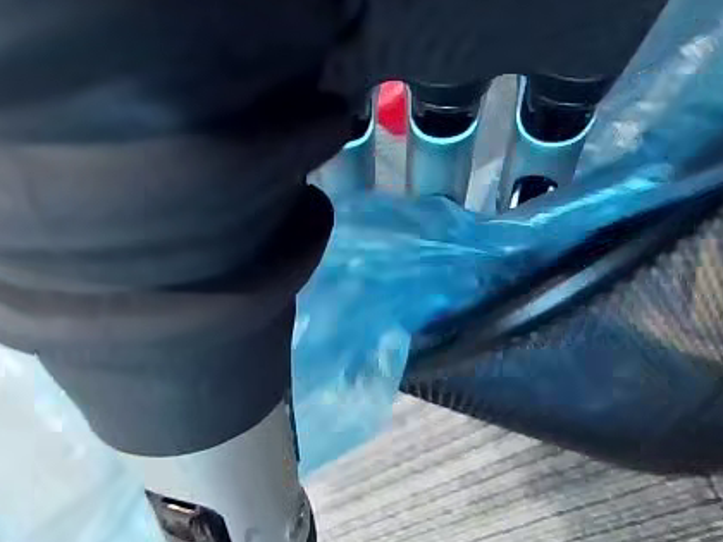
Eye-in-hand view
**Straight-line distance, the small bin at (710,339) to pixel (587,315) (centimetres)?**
3.8

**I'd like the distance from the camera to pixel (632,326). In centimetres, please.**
15.9

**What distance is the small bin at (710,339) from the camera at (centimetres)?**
15.7

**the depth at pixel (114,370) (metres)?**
0.055

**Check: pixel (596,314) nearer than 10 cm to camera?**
No.

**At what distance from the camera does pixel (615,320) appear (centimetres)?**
15.9

